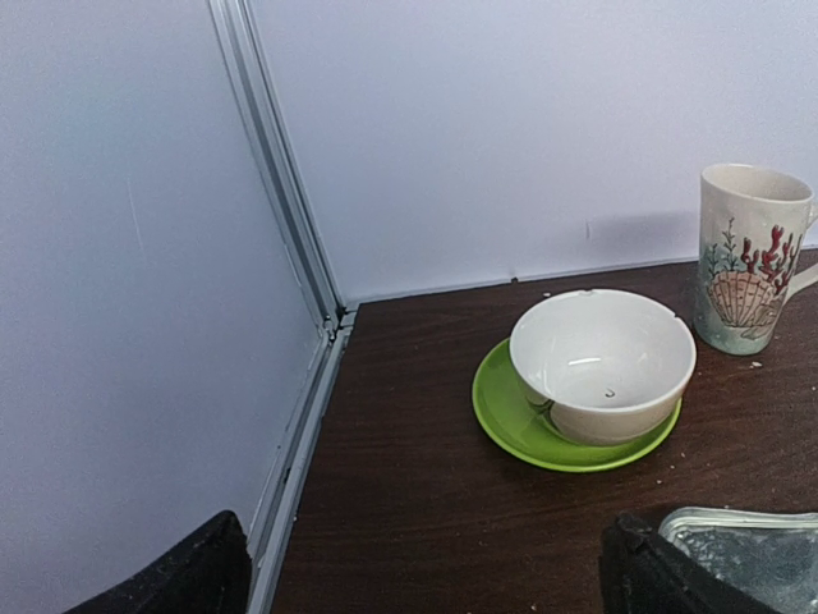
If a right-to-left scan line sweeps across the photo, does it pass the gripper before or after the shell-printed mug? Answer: after
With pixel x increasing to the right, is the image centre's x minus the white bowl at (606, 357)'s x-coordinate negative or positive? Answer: negative
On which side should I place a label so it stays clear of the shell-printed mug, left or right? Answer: left
